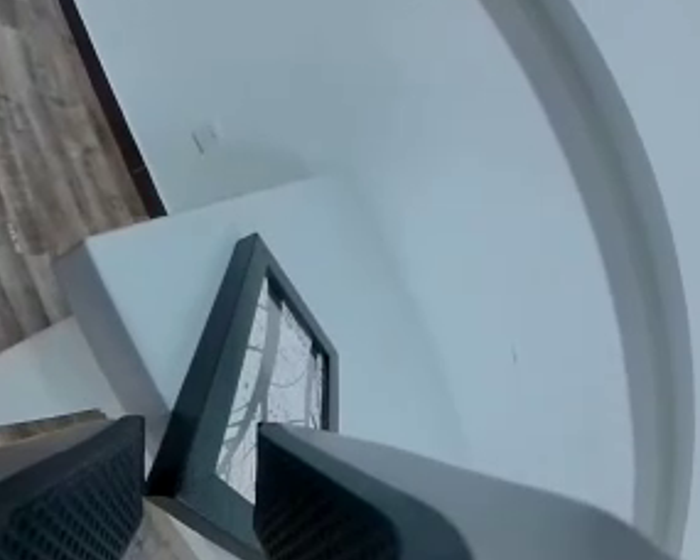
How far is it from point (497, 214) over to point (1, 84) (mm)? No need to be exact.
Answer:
1472
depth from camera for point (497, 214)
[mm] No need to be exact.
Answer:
1034
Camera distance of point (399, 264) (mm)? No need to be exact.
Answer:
1098
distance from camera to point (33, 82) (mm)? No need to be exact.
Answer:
774
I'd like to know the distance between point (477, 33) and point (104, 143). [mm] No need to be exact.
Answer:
1222
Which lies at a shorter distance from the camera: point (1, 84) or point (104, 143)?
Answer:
point (1, 84)
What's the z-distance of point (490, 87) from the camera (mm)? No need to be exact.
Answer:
959
